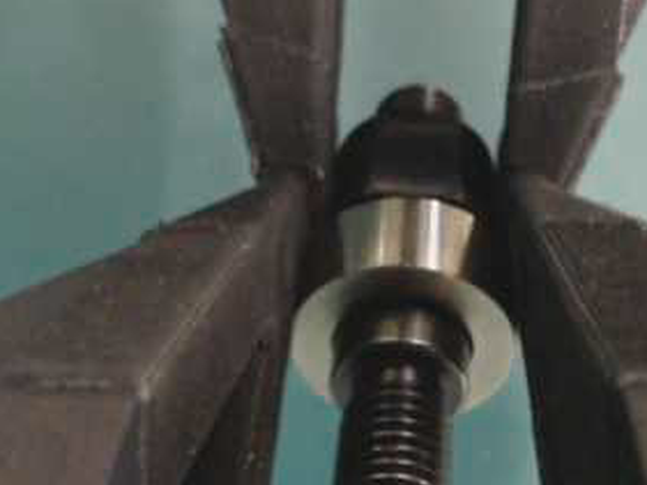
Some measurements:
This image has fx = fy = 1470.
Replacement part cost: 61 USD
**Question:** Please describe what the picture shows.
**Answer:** The picture shows a dark threaded part with a shiny tapered collar and a round metal disc, positioned between the dark, angular fingers of a gripper.

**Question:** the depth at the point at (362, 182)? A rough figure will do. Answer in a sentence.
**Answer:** It's 0.16 metres away.

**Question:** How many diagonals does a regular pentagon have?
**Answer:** A regular pentagon has five diagonals.

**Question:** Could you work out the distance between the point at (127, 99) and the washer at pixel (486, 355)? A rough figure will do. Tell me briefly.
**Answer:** Just about 0.11 metres.

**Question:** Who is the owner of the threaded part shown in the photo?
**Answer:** The photo cannot show this.

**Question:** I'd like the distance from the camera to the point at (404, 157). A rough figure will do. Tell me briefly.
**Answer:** Roughly 0.16 metres from the viewpoint.

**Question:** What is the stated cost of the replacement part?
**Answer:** The stated cost of the replacement part is 61 USD.

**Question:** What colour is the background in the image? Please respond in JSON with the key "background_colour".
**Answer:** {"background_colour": "teal"}

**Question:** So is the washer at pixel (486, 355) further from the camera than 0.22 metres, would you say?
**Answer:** no

